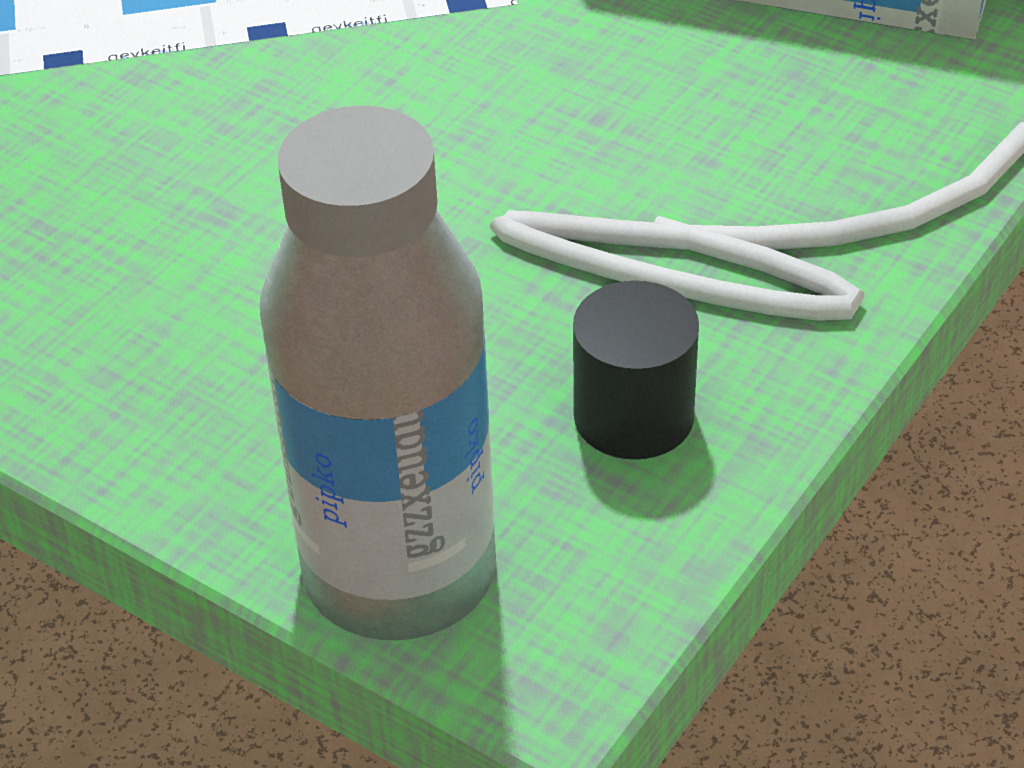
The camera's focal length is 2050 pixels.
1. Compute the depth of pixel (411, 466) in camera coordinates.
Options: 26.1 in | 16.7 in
16.7 in
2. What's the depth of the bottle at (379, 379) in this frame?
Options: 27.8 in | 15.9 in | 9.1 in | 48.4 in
15.9 in
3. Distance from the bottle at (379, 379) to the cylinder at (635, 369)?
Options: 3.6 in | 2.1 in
3.6 in
